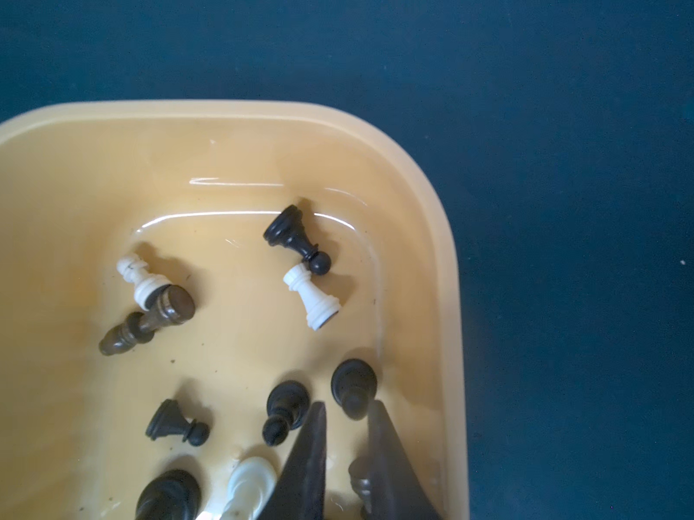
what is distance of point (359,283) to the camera Around 0.149 metres.
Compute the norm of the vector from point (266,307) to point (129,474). Around 0.095 metres.
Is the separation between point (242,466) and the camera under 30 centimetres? Yep.
